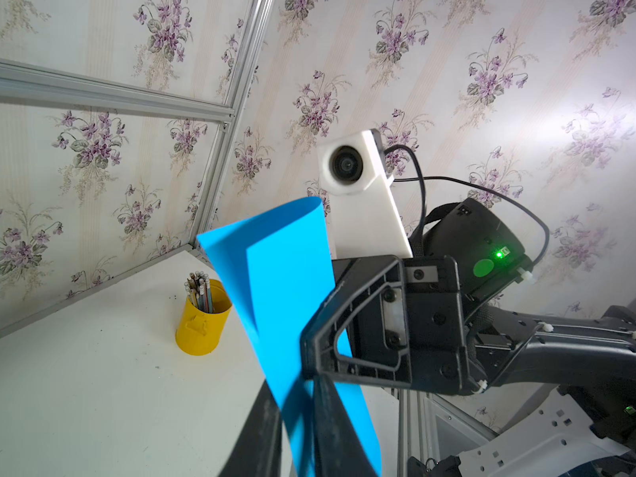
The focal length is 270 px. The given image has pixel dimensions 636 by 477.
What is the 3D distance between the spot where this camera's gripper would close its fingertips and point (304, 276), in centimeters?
3.6

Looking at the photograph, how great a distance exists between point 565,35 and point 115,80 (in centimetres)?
84.4

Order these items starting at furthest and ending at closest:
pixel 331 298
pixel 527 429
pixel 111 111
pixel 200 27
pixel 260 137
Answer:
pixel 260 137
pixel 200 27
pixel 111 111
pixel 527 429
pixel 331 298

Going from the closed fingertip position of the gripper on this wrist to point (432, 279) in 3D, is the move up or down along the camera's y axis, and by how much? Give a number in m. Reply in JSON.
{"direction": "up", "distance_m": 0.027}

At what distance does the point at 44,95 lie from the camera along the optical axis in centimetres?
33.0

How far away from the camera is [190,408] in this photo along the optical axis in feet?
1.51

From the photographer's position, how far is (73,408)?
382mm

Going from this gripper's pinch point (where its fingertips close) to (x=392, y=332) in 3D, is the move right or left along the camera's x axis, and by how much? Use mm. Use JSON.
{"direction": "right", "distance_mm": 47}

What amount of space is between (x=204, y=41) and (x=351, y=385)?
0.68m

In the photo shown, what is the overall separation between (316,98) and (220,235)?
686mm

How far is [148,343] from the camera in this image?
513 mm

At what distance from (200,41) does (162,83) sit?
0.12m

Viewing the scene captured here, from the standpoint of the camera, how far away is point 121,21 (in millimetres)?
397

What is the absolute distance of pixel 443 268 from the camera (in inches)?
6.52

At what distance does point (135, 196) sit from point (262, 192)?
32.4cm

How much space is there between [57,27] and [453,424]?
107.8 centimetres

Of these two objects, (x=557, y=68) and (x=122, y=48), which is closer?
(x=122, y=48)

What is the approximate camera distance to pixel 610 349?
277 millimetres

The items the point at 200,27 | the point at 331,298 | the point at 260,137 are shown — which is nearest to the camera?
the point at 331,298

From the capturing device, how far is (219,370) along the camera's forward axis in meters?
0.54

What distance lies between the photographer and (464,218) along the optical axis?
9.13 inches

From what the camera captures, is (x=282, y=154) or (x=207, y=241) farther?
(x=282, y=154)

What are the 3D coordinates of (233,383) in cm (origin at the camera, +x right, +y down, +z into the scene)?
(-17.2, 27.4, 53.2)

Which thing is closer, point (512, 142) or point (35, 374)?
point (35, 374)

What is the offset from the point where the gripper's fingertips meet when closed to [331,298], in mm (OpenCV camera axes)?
(12, -24, 23)

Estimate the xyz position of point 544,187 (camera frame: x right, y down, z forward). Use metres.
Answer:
(0.499, -0.107, 0.628)

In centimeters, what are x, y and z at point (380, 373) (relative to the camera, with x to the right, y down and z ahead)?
(3.1, 6.4, 13.8)
